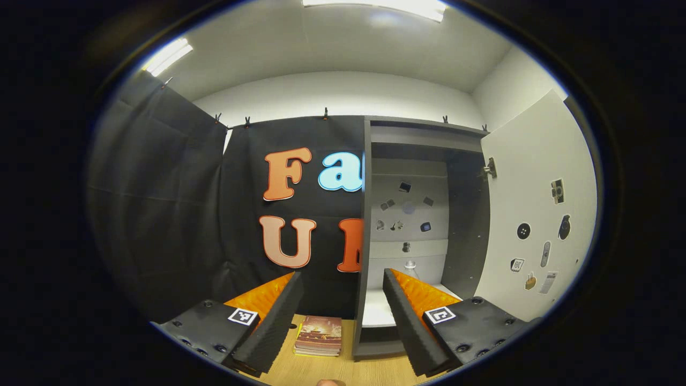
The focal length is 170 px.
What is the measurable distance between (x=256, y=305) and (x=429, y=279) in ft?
2.445

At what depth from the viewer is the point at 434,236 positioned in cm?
62.1

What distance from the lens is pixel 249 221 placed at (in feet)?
2.977

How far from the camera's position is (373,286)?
0.615 meters

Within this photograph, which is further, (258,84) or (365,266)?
(258,84)

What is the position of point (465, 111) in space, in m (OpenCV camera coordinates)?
(1.463, -1.117, 1.386)

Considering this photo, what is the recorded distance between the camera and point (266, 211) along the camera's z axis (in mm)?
905

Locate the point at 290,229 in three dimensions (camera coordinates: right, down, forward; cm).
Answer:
(-26.7, 20.7, 85.8)

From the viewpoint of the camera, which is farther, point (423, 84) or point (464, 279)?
point (423, 84)

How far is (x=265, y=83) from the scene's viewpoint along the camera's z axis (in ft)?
5.475

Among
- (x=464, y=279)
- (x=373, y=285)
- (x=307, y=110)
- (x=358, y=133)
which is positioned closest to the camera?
(x=464, y=279)

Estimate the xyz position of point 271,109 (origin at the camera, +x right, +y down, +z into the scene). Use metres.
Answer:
(-0.761, -1.049, 1.538)

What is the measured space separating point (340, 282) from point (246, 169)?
0.945 meters

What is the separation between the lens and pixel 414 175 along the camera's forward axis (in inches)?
26.60

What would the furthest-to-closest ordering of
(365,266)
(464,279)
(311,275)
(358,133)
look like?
(358,133) → (311,275) → (464,279) → (365,266)

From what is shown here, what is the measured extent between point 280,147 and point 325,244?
2.307 feet

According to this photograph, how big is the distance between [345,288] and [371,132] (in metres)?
0.806

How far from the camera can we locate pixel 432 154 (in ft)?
1.688

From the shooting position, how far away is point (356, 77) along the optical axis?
157.9 centimetres

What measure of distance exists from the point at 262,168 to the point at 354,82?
153.6 cm

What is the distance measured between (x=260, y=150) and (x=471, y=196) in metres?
1.169

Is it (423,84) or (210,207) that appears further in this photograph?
(423,84)

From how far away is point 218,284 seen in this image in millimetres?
714
